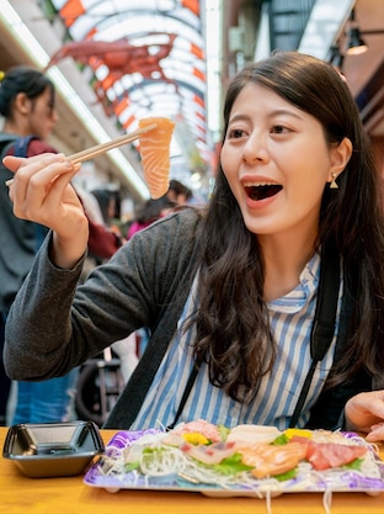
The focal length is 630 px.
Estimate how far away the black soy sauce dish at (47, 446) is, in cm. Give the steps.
Opposite edges: (2, 452), (104, 447)
Actual size ~ 15.7 cm
Apparent size = sqrt((104 - 2)**2 + (452 - 447)**2) = 102 px
Distance from the camera = focal length * actual size / apparent size = 630 * 15.7 / 102 = 97.0 cm
